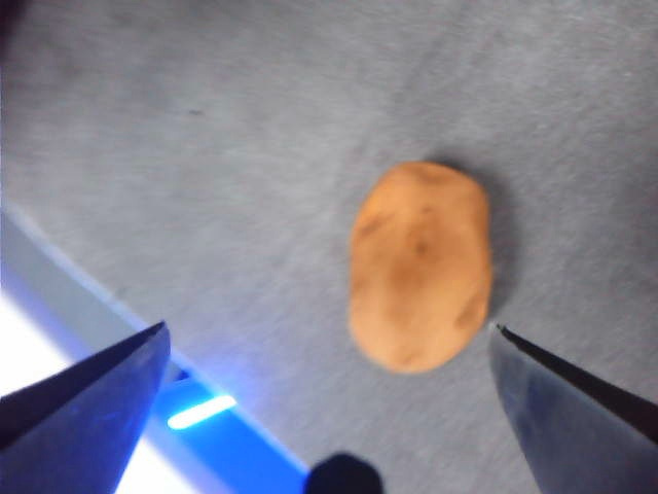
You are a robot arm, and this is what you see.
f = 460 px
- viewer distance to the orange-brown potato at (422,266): 0.188 m
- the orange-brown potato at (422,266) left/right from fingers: 0.035 m to the right
